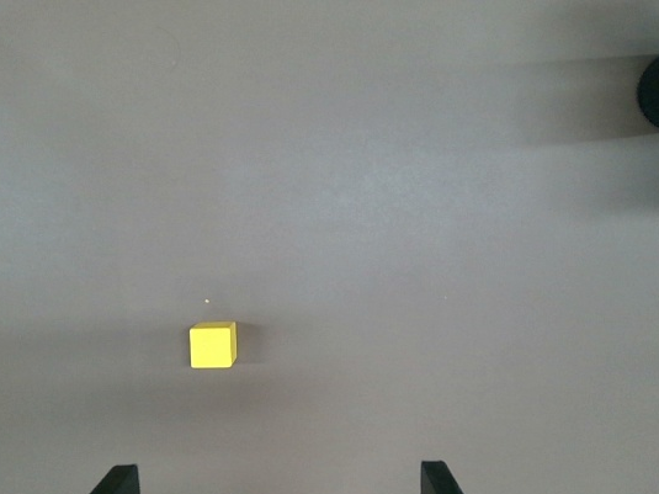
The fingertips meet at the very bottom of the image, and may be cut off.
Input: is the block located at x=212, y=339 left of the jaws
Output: Yes
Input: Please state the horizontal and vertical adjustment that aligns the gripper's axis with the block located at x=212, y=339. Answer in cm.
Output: left: 10.4 and down: 3.6
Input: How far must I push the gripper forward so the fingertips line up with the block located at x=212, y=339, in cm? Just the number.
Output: 40.2
